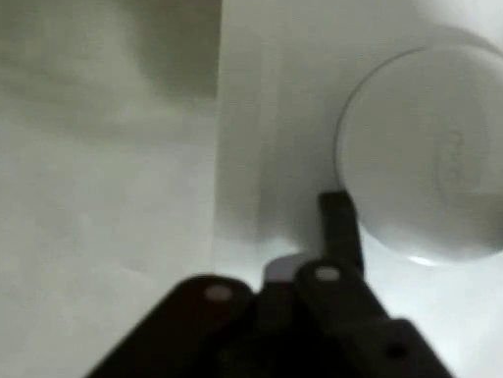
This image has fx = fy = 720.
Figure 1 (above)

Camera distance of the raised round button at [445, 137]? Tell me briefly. Close to 6.6 inches.
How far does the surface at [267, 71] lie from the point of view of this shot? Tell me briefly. 6.9 inches from the camera.
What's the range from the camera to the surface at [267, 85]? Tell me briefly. Estimated at 6.9 inches.
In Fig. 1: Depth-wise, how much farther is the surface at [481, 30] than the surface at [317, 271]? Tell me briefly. By about 1.9 inches.
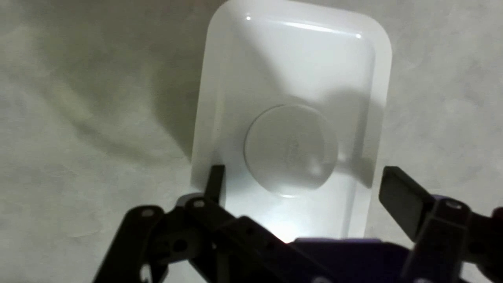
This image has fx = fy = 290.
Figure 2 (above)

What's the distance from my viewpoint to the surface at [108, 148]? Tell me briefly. 12.1 inches or so.
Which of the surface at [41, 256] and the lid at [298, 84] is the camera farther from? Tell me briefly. The surface at [41, 256] is further away.
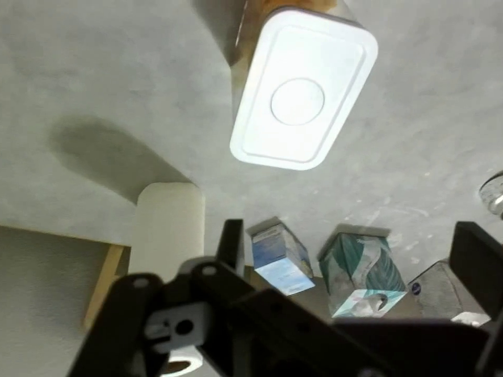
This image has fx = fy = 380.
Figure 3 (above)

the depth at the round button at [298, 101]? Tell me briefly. 14.2 inches.
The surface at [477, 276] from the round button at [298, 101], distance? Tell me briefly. Estimated: 10.1 inches.
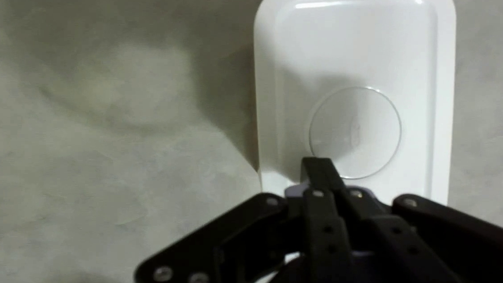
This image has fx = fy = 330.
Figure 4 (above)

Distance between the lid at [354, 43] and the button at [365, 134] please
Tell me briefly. Close to 2.0 inches.
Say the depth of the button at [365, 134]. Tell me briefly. Somewhere near 7.4 inches.
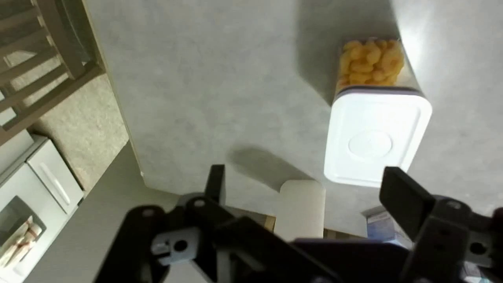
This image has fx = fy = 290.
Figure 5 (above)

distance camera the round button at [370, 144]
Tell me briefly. Somewhere near 14.6 inches.
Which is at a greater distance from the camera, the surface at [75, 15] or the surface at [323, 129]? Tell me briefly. The surface at [75, 15] is farther.
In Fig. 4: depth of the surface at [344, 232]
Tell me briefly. Maybe 3.8 inches.
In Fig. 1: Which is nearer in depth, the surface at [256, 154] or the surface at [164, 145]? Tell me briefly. It's the surface at [256, 154].
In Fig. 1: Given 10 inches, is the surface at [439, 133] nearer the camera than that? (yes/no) yes
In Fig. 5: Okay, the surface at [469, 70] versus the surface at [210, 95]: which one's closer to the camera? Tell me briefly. Looks like the surface at [469, 70].
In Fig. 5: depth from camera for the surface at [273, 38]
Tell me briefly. Depth: 18.5 inches.
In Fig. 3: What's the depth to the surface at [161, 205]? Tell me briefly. The depth is 24.3 inches.
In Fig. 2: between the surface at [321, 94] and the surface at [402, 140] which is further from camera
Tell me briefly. The surface at [402, 140] sits farther back.
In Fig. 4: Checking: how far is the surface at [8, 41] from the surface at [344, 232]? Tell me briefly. Roughly 13.9 inches in a straight line.
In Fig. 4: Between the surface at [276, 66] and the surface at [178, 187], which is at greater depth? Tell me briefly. The surface at [178, 187], it's more distant.
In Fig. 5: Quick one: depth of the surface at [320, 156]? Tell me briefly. The camera is 25.0 inches from the surface at [320, 156].
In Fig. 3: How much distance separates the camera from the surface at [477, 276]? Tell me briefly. 5.3 inches.
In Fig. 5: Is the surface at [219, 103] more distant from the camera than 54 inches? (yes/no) no
